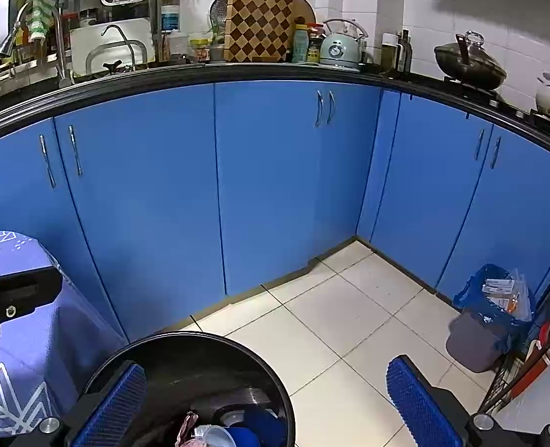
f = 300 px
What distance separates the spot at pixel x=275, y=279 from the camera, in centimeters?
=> 115.3 centimeters
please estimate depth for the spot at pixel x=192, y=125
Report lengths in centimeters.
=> 66.3 centimeters
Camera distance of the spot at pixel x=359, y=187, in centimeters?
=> 122.4 centimeters
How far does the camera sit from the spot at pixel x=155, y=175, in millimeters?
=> 657 millimeters
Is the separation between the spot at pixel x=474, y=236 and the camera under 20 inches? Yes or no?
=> no
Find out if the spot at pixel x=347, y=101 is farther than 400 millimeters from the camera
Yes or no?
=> yes
